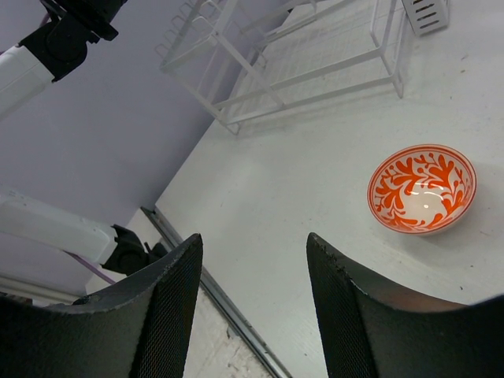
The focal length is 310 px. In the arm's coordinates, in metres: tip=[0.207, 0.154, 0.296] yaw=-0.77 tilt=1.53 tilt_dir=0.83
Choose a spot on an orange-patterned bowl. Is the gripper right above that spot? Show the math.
Orange-patterned bowl: at (422, 188)
Where the gripper would land: (423, 335)
Gap right in the image ~ 0.053 m
Gap up in the image ~ 0.160 m
Image right, in the arm's axes = (cos(yaw), sin(yaw)) = (cos(-0.77), sin(-0.77)) = (0.718, -0.696)
Image up, in the arm's axes = (-sin(yaw), cos(yaw)) = (0.696, 0.718)
Move = gap right * image right + gap up * image up = 0.053 * (0.718, -0.696) + 0.160 * (0.696, 0.718) = (0.149, 0.078) m
New position = tip + move = (0.207, 0.154) + (0.149, 0.078) = (0.356, 0.232) m
Distance to move = sqrt(0.149**2 + 0.078**2) = 0.168 m
Lined up (within 0.02 m)? 0.168 >= 0.02, so no
